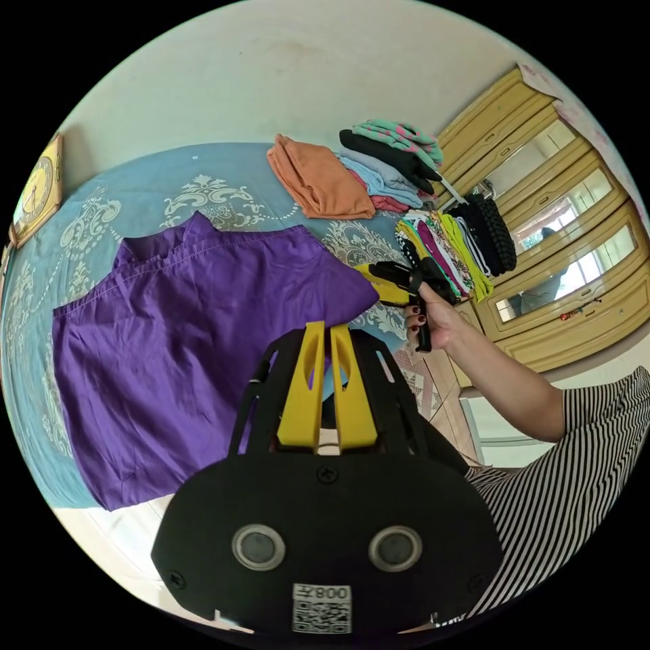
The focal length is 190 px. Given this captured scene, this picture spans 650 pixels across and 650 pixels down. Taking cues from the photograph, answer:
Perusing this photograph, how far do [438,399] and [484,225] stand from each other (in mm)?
1356

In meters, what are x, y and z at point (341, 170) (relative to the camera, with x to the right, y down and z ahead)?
(0.054, -0.588, 0.559)

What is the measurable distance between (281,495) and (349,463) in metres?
0.023

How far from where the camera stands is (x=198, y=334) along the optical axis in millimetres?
274

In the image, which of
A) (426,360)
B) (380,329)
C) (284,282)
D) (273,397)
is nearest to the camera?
(273,397)

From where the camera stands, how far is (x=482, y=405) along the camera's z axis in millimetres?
1304

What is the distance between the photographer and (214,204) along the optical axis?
15.39 inches

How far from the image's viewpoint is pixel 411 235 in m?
0.625

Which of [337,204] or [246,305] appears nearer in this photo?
[246,305]

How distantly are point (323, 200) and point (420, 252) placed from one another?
389 millimetres

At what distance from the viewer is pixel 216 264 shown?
1.057 feet

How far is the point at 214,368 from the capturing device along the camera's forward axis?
0.880ft

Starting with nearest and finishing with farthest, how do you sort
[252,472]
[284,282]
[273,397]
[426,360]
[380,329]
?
[252,472] → [273,397] → [284,282] → [380,329] → [426,360]

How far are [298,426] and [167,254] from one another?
446mm

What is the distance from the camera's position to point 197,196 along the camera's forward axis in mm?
371

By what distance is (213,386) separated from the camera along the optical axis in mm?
255

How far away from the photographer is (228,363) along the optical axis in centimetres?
28.7

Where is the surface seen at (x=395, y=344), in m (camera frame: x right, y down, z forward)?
(0.186, 0.045, 0.497)

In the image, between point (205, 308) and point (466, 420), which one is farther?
point (466, 420)

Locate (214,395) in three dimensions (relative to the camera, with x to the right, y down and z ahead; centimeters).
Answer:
(-17.4, 10.4, 25.2)

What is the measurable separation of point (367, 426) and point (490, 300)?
4.775 ft

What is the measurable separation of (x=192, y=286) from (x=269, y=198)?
0.372 metres

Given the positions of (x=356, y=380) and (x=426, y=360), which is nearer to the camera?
(x=356, y=380)
